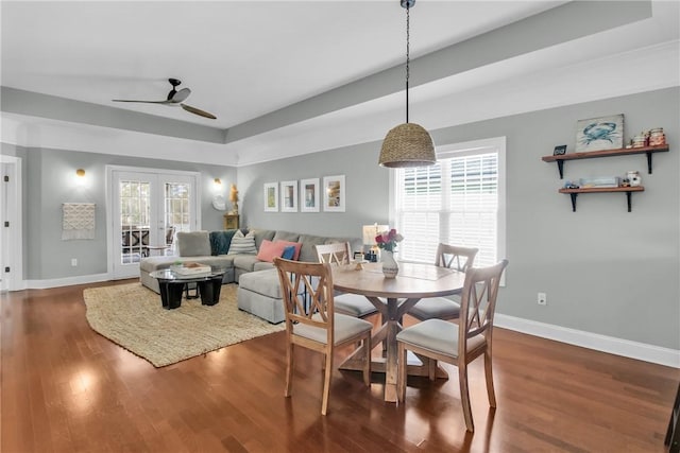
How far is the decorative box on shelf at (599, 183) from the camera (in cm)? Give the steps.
Endpoints: (580, 182), (619, 181)
Actual size: about 36.5 cm
Size in the image = sqrt((619 - 580)^2 + (182 - 181)^2) = 39 px
Focal length: about 340 px
Depth = focal length * actual size / size in the image = 340 * 36.5 / 39 = 318.2 cm
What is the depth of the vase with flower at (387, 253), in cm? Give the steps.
Endpoints: (384, 231), (394, 277)
Actual size: about 37.6 cm
Size in the image = sqrt((394 - 384)^2 + (277 - 231)^2) = 47 px
Depth = focal length * actual size / size in the image = 340 * 37.6 / 47 = 272.0 cm
